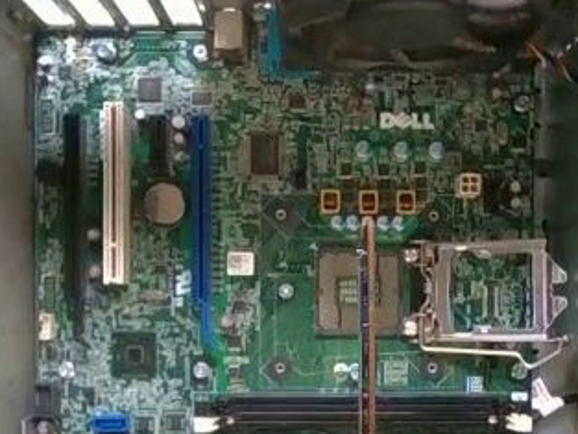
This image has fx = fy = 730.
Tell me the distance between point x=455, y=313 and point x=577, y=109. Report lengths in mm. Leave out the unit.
109
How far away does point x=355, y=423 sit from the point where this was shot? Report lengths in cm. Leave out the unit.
34.6
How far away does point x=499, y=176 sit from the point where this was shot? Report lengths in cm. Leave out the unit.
36.1
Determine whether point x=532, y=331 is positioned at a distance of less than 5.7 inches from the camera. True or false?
false
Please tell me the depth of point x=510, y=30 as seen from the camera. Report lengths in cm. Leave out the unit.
26.9
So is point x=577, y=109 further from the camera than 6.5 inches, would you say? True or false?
true
